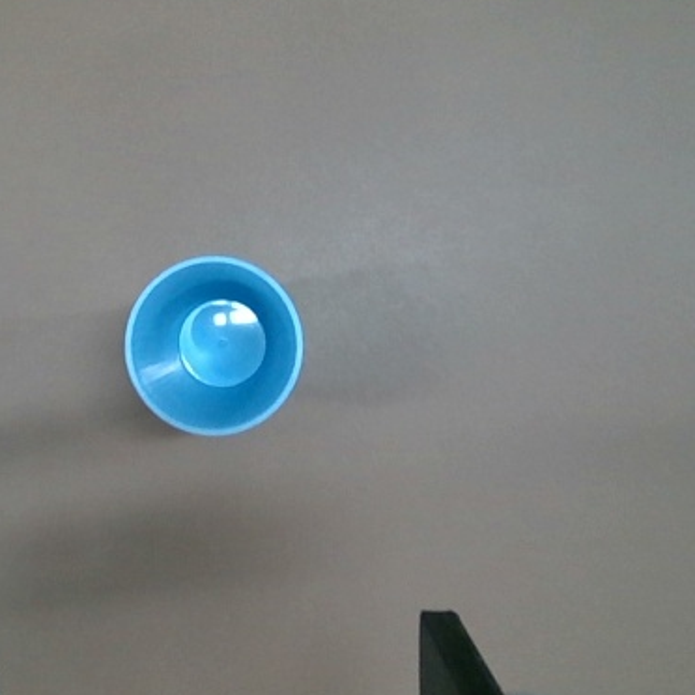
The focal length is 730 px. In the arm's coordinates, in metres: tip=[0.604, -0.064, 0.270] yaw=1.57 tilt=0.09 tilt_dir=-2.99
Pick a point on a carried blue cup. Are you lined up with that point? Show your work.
Carried blue cup: at (215, 337)
Going straight down, the gripper lands at: (239, 452)
Gap right in the image ≈ -0.013 m
Gap up in the image ≈ 0.069 m
Image right, in the arm's axes = (cos(yaw), sin(yaw)) = (cos(1.57), sin(1.57)) = (0.001, 1.000)
Image up, in the arm's axes = (-sin(yaw), cos(yaw)) = (-1.000, 0.001)
Move = gap right · image right + gap up · image up = -0.013 · (0.001, 1.000) + 0.069 · (-1.000, 0.001) = (-0.069, -0.013) m
New position = tip + move = (0.604, -0.064) + (-0.069, -0.013) = (0.535, -0.077) m
Distance to move = √((-0.069)² + (-0.013)²) = 0.070 m
Lined up (within 0.02 m)? 0.070 ≥ 0.02, so no
